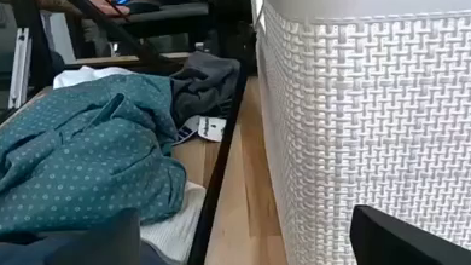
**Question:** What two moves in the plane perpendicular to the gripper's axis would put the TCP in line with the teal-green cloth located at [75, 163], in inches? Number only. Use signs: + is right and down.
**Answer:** [-4.4, 2.1]

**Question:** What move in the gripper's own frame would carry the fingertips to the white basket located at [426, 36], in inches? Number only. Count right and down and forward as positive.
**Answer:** [2.7, -1.8, 2.2]

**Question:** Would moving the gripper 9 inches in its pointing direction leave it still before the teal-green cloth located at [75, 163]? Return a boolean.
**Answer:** False

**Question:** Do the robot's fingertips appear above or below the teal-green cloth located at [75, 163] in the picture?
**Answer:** Below

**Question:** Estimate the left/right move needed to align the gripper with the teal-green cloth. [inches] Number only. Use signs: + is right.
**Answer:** -4.4

